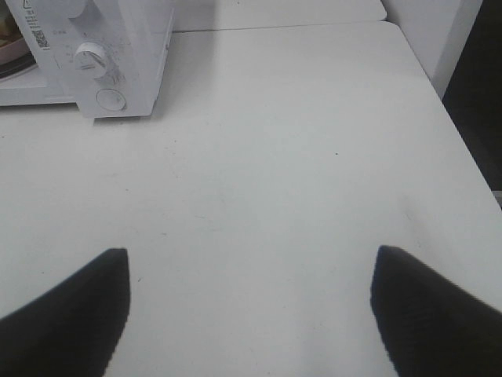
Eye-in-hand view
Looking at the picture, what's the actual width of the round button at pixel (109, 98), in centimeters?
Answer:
About 3.6 centimeters.
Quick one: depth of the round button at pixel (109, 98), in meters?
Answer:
I'd say 0.504 meters.
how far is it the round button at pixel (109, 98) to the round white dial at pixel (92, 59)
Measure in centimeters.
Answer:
Just about 6.9 centimeters.
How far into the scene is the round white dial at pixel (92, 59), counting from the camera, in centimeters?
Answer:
44.2 centimeters.
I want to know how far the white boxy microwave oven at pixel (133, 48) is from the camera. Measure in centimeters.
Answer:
Its depth is about 45.7 centimeters.
